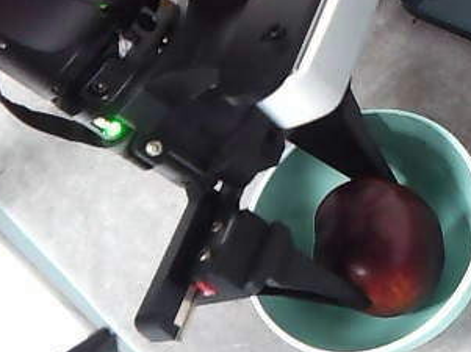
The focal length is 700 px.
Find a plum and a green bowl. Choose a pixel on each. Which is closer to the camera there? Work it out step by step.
Plum: at (379, 237), depth ~ 29.1 cm
Green bowl: at (431, 161), depth ~ 33.7 cm
Depths: 29.1 < 33.7
Closer to the camera: plum
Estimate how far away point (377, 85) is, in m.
0.409
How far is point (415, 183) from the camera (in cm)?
35.4
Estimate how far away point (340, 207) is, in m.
0.303
